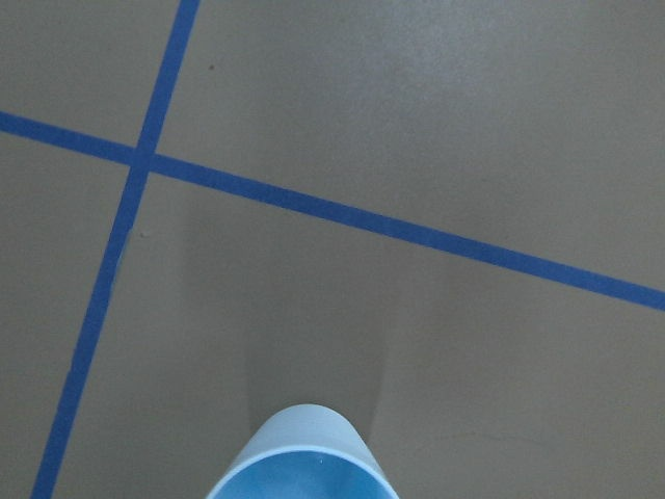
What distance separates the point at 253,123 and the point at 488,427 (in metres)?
0.200

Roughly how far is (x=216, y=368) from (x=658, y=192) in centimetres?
25.0

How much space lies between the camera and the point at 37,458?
0.791 ft

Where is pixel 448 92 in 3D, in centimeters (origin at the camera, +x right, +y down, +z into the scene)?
(6.1, -8.2, 25.2)

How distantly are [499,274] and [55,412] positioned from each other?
0.238 metres

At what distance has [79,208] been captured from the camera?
0.803 ft

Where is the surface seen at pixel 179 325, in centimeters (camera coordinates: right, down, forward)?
(-7.8, 4.0, 24.5)

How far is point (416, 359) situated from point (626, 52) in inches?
7.82

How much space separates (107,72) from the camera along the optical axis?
24.6 centimetres

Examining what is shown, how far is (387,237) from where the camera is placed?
250 millimetres

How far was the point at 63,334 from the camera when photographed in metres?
0.243

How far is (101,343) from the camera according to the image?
24.4cm

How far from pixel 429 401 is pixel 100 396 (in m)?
0.168

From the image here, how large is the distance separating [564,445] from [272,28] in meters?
0.266

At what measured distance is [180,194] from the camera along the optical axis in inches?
9.71

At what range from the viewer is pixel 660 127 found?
0.256m

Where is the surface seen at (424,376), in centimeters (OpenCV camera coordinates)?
(4.8, 6.7, 24.9)

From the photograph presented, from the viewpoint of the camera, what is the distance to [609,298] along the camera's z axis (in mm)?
253
